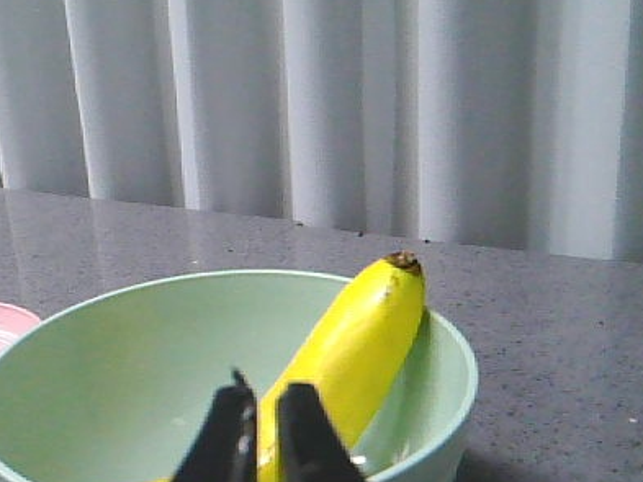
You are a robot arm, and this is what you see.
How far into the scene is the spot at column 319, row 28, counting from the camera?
73.6 centimeters.
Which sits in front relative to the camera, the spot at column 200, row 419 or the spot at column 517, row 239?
The spot at column 200, row 419.
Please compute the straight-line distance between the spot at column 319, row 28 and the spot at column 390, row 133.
11.8 centimeters.
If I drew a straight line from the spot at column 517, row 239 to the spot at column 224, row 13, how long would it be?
35.5 centimeters.
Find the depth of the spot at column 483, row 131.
71.5 centimeters.
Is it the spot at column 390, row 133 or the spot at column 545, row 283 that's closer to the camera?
The spot at column 545, row 283.
